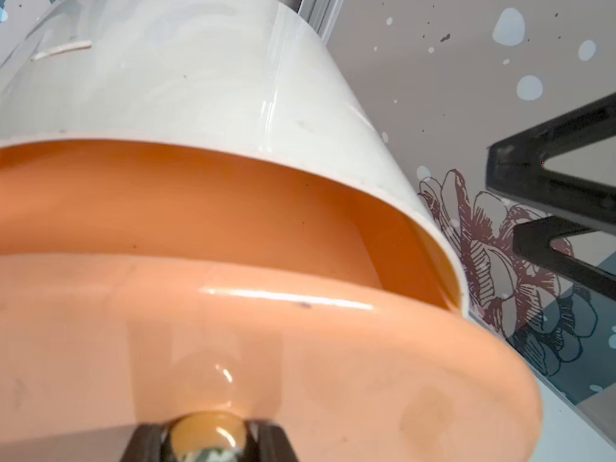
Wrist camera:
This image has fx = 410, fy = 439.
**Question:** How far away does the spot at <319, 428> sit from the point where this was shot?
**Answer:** 98mm.

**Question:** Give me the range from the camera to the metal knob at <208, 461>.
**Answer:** Approximately 81mm.

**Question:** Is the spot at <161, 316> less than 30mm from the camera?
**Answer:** No.

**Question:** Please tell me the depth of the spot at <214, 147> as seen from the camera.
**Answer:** 94mm.

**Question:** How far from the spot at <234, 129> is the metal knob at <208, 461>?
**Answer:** Around 70mm, point to point.

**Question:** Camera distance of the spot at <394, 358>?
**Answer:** Maybe 84mm.

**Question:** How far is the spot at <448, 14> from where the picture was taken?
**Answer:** I'd estimate 502mm.

